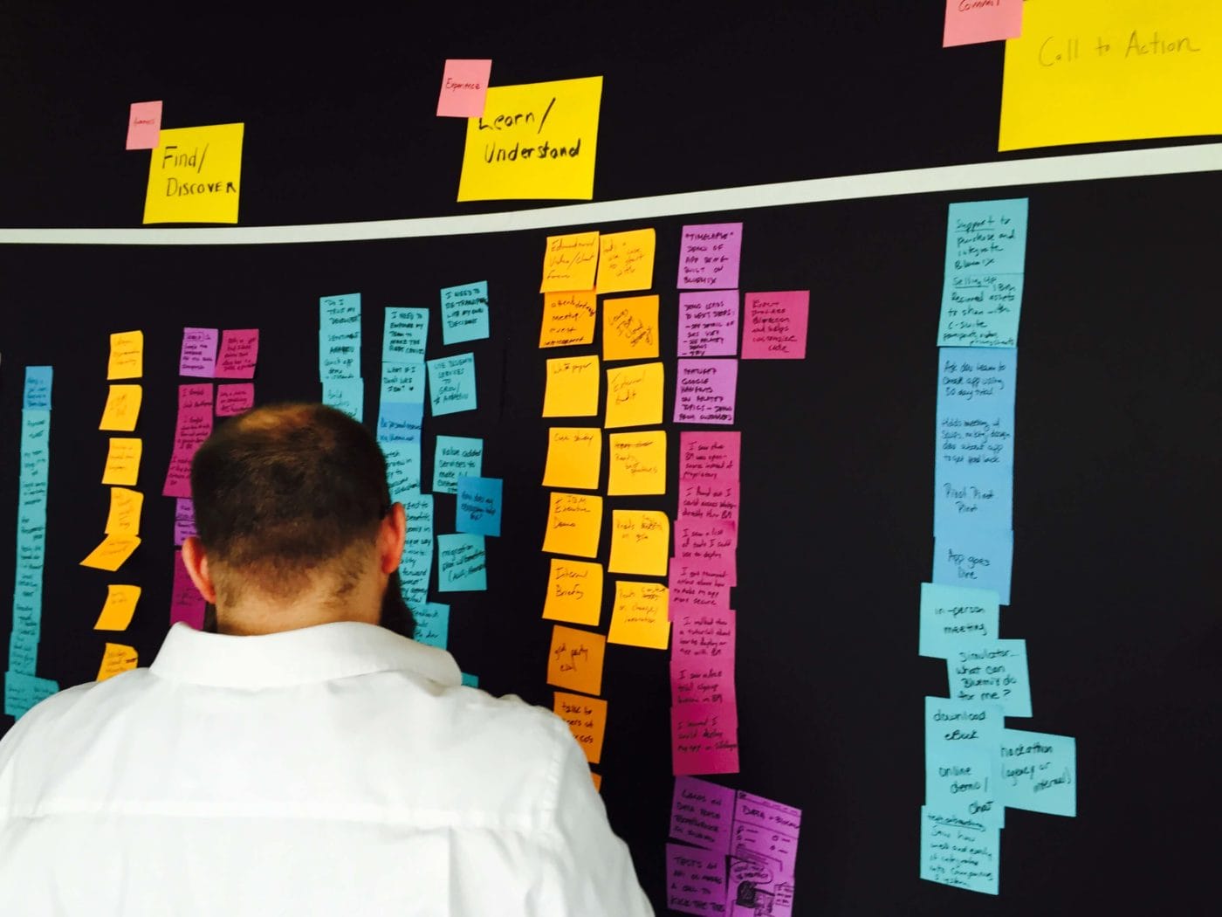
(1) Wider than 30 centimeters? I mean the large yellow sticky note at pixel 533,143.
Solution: No.
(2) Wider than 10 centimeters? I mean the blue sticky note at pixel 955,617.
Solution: No.
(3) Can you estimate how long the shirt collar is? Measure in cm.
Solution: I make the shirt collar about 25.0 centimeters.
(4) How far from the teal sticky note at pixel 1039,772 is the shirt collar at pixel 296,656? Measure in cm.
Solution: They're about 71.1 centimeters apart.
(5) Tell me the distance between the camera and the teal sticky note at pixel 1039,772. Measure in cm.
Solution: 115.2 centimeters or so.
